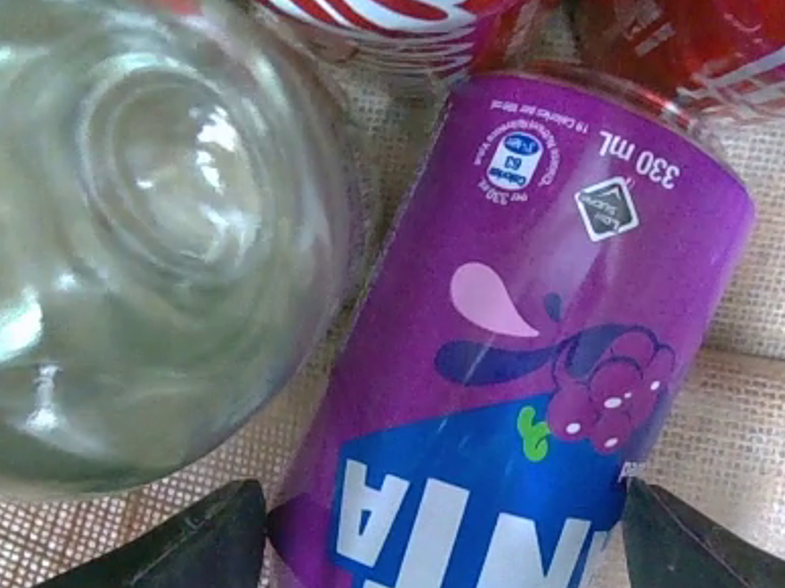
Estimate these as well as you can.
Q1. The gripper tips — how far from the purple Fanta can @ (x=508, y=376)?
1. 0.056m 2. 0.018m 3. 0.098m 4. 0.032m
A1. 4

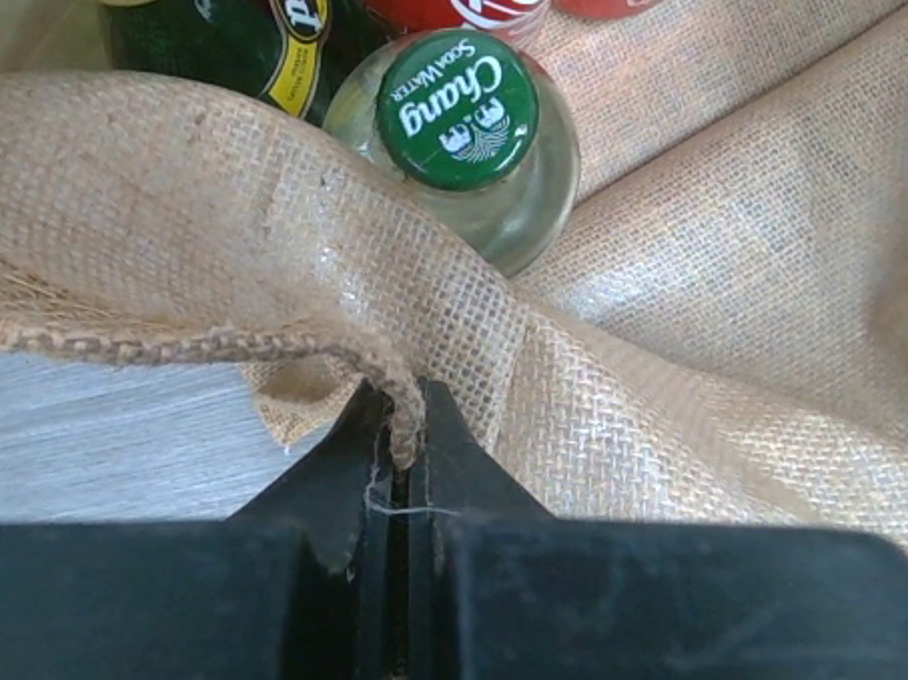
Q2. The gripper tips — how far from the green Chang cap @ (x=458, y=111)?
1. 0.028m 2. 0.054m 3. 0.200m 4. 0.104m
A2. 2

